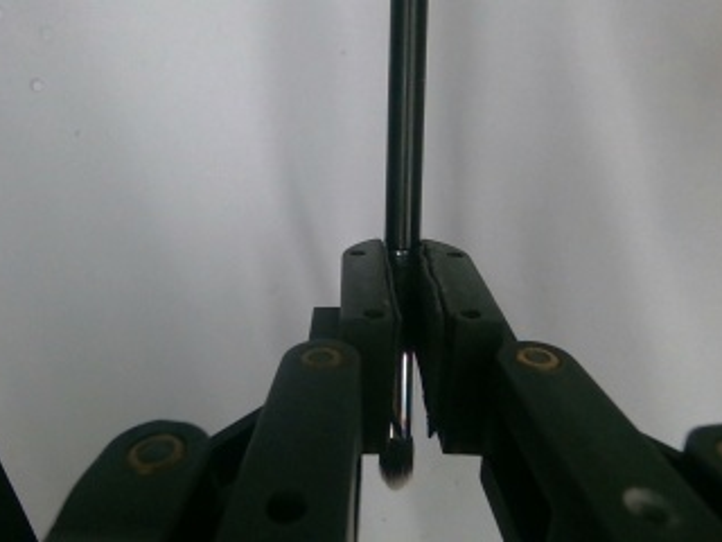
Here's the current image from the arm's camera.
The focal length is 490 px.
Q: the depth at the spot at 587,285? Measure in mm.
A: The spot at 587,285 sits about 156mm away.
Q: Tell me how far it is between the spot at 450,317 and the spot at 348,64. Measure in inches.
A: That's roughly 3.9in.
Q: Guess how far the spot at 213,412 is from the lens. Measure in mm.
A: 155mm from the camera.
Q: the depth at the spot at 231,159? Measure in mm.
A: 146mm, roughly.
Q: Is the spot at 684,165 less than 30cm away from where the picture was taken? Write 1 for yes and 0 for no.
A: 1
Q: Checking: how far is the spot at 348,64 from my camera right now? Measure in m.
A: About 0.145m.
